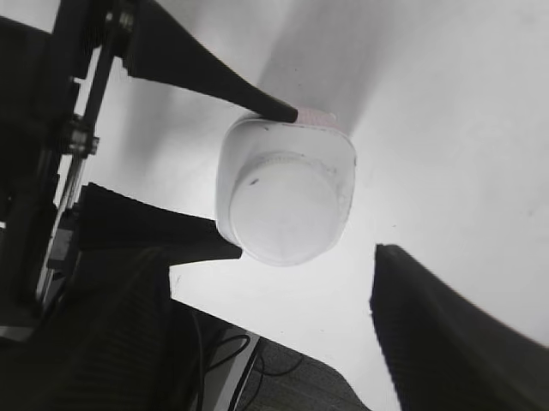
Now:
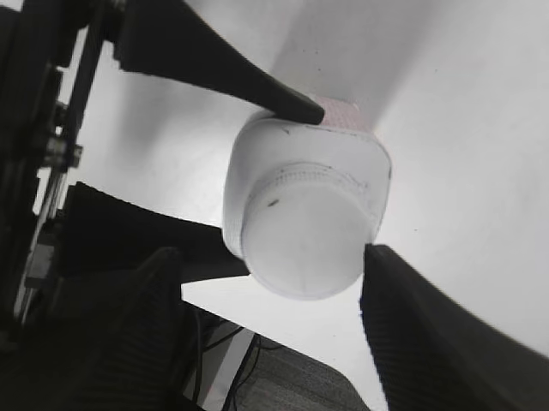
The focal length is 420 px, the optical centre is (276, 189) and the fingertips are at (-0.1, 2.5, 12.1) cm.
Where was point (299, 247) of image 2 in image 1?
[278, 219]
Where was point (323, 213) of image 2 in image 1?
[297, 190]
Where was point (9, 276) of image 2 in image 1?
[34, 253]
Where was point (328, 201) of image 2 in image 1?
[301, 180]
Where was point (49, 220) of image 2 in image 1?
[67, 210]
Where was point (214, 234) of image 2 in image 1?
[208, 224]
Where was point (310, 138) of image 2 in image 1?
[286, 133]
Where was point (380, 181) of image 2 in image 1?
[347, 168]
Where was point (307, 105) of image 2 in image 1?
[283, 107]
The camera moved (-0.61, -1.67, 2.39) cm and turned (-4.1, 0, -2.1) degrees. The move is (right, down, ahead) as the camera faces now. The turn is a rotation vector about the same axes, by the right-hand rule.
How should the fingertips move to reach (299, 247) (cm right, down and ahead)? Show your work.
Match in image 1: (278, 219)
Lens distortion: small
Corrected for the turn = (278, 219) rotated by (4.1, 0, 2.1) degrees = (277, 189)
Parallax in y = 189 - 247 = -58 px
Pixels from centre = 189 - 189 = 0 px
Depth = (focal length × move down - pixels from centre × move ahead) / parallax = (420 × (-1.67) - 0 × 2.39) / (-58) = (-701.4 - 0) / (-58) = -701.4 / (-58) = 12.1 cm
Right of the camera = (x - centre x) × depth / focal length = (299 - 276) × 12.1 / 420 = 0.7 cm
Down from the camera = (y - centre y) × depth / focal length = (247 - 189) × 12.1 / 420 = 1.7 cm
From the fingertips = (right, down, depth) - fingertips = (0.7, 1.7, 12.1) - (-0.1, 2.5, 12.1) = (0.8, -0.8, 0.0) cm
Between the fingers? yes
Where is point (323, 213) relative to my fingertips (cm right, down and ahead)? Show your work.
Match in image 1: (297, 190)
Lens distortion: small
Corrected for the turn = (297, 190) rotated by (4.1, 0, 2.1) degrees = (298, 161)
Parallax in y = 161 - 213 = -52 px
Pixels from centre = 161 - 189 = -28 px
Depth = (focal length × move down - pixels from centre × move ahead) / parallax = (420 × (-1.67) - (-28) × 2.39) / (-52) = (-701.4 - (-66.92)) / (-52) = -634.48 / (-52) = 12.2 cm
Right of the camera = (x - centre x) × depth / focal length = (323 - 276) × 12.2 / 420 = 1.4 cm
Down from the camera = (y - centre y) × depth / focal length = (213 - 189) × 12.2 / 420 = 0.7 cm
From the fingertips = (right, down, depth) - fingertips = (1.4, 0.7, 12.2) - (-0.1, 2.5, 12.1) = (1.5, -1.8, 0.1) cm
Between the fingers? maybe
